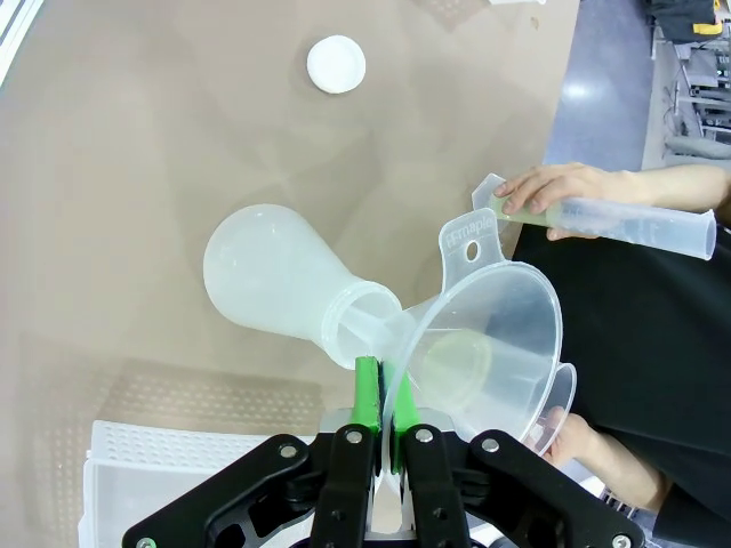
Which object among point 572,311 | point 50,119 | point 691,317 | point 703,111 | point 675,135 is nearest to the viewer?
point 50,119

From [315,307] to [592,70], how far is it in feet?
9.245

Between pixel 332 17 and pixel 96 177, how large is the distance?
24.7 cm

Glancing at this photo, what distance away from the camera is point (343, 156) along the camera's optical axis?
37.0cm

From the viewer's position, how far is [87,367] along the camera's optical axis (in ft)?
0.912

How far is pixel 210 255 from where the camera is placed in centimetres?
31.8

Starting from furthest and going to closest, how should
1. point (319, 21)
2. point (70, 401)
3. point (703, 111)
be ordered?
1. point (703, 111)
2. point (319, 21)
3. point (70, 401)

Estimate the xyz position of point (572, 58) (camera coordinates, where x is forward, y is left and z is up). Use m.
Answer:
(2.025, -1.230, 1.323)

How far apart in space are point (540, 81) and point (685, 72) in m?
5.232

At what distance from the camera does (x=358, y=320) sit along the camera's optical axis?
8.27 inches

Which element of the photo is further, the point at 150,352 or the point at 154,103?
the point at 150,352

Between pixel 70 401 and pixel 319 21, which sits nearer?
pixel 70 401

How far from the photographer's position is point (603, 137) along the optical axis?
2.395 m

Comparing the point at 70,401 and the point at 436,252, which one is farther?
the point at 436,252

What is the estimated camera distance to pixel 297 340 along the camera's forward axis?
0.389 m

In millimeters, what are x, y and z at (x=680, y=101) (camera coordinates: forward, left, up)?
(3432, -3563, 2032)

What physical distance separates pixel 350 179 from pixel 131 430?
0.990 ft

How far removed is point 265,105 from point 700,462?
0.581m

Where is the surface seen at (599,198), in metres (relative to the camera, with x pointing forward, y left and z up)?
(0.358, -0.227, 0.080)

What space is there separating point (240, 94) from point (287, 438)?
0.291 m

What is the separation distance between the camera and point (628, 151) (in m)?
2.689

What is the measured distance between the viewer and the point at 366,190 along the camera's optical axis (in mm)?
392

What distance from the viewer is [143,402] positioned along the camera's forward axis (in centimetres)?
31.2
